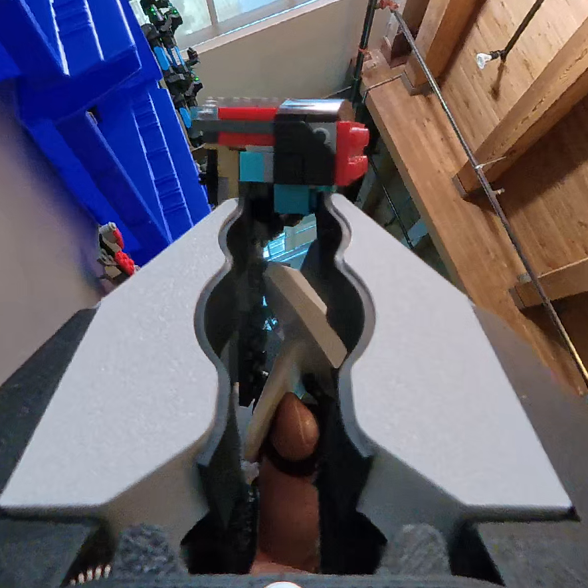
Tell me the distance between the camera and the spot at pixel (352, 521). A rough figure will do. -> ~19 cm.
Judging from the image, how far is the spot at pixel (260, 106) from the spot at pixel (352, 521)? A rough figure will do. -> ~14 cm.
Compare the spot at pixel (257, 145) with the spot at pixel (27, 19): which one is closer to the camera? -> The spot at pixel (257, 145).
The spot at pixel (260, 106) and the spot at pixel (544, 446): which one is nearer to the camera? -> The spot at pixel (544, 446).
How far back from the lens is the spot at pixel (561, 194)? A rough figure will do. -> ~424 cm.
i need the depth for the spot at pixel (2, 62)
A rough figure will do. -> ~34 cm.
